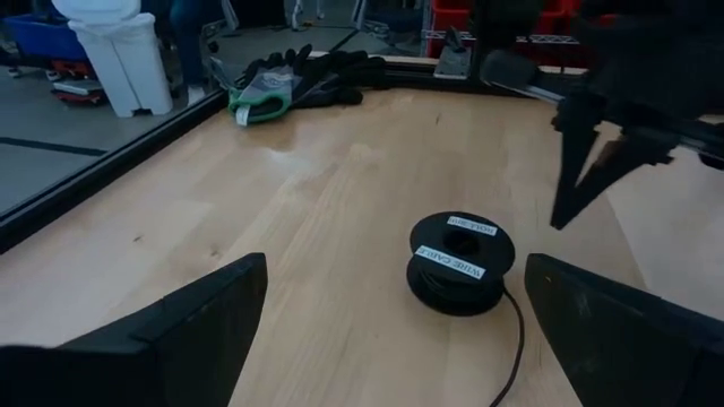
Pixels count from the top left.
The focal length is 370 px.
Distance from the fingertips to the small round black spool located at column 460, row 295: 136 mm.
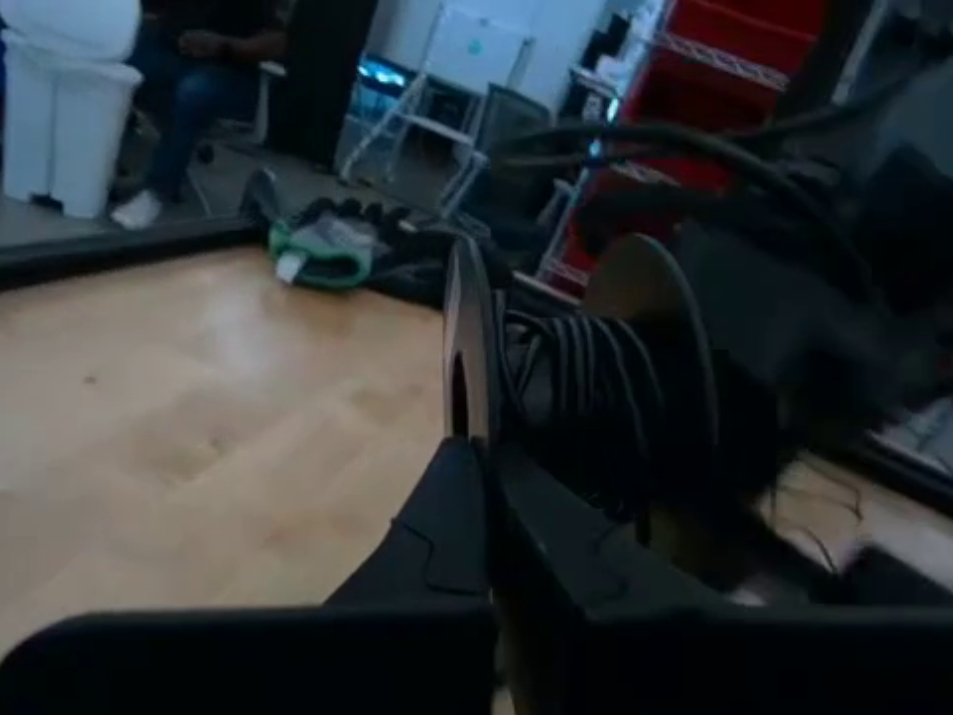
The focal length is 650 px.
Distance from the fingertips to the black two-disc spool located at column 469, row 308: 36 mm.
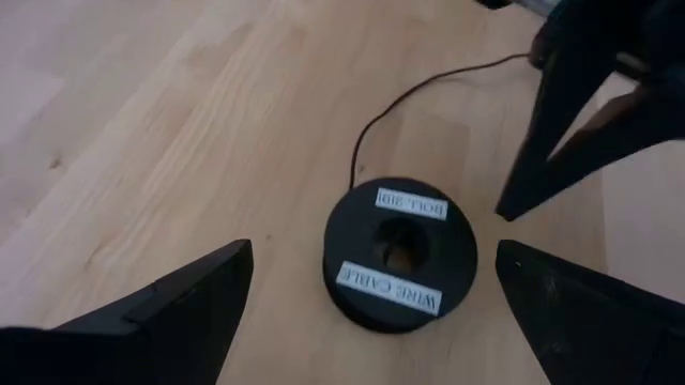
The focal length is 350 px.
Distance from the fingertips to the round black spool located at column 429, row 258: 43 mm.
